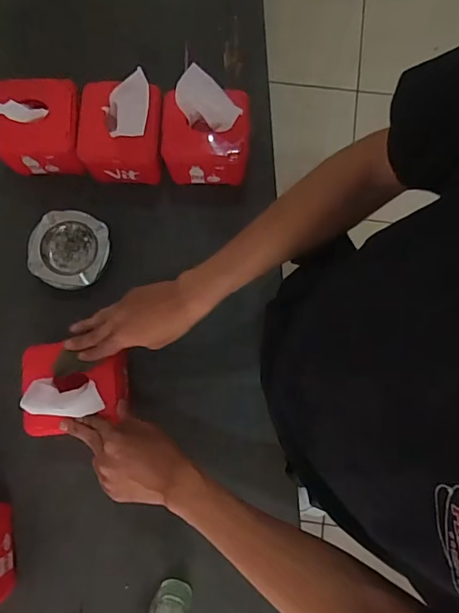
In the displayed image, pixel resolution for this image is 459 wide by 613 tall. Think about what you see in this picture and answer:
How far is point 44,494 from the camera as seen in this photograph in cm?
63.7

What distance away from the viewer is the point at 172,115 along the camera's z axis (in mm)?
641

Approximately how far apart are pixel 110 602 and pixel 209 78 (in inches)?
28.83

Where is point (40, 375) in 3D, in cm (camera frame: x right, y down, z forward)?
(-24.2, 8.8, 57.1)

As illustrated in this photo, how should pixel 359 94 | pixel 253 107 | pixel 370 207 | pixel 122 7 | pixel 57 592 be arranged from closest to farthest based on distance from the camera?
1. pixel 370 207
2. pixel 57 592
3. pixel 253 107
4. pixel 122 7
5. pixel 359 94

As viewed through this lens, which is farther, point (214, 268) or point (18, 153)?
point (18, 153)

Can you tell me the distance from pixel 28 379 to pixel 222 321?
0.289m

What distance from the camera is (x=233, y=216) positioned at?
71.6 centimetres

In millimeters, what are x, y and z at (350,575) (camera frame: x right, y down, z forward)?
(102, 227, 379)

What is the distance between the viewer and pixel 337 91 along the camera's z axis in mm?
1603

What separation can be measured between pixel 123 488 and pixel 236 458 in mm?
192

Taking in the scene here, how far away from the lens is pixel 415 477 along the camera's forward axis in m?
0.269

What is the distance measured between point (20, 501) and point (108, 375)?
0.231 meters

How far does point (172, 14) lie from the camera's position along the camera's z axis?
0.871m

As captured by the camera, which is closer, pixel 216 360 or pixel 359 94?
pixel 216 360

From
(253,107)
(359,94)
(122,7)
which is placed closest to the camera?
(253,107)

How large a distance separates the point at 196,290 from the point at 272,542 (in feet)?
0.881

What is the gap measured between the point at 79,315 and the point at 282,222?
0.374 meters

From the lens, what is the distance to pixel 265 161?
0.728 m

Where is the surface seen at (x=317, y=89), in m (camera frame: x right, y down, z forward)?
(0.314, -0.773, 1.595)

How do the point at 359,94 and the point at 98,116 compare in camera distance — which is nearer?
the point at 98,116

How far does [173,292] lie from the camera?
1.703 ft

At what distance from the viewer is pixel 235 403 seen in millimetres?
666
